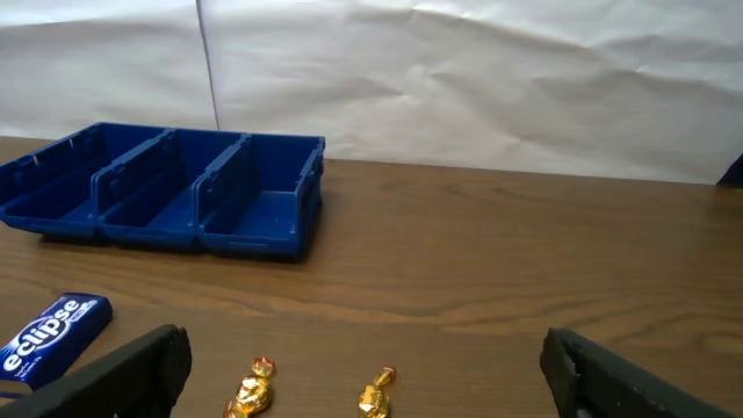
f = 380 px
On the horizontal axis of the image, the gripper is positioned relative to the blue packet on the right.
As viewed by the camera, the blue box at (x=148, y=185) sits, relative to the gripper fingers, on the left.
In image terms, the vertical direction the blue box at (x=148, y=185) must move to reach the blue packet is down.
